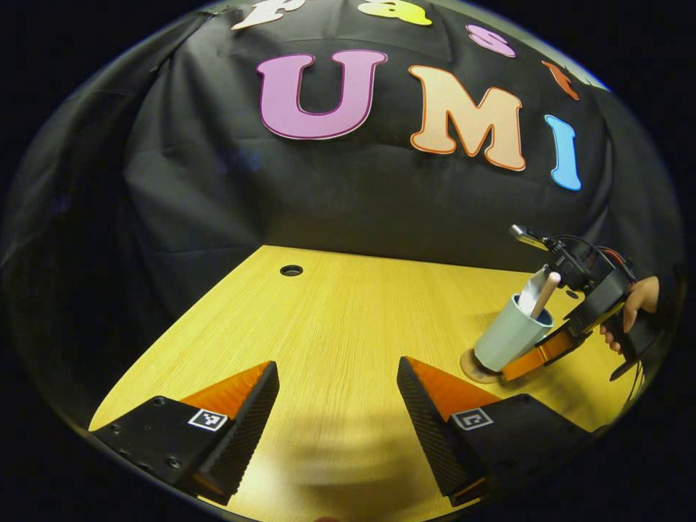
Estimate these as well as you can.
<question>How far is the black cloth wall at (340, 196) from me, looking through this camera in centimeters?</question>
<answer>53.7 cm</answer>
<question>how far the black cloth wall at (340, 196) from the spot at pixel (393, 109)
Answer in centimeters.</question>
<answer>27.5 cm</answer>
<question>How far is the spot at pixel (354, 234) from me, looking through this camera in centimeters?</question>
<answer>59.5 cm</answer>
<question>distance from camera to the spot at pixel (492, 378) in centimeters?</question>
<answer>25.7 cm</answer>
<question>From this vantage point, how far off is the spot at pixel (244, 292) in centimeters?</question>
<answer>42.7 cm</answer>
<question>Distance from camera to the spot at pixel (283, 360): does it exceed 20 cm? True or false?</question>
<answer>true</answer>
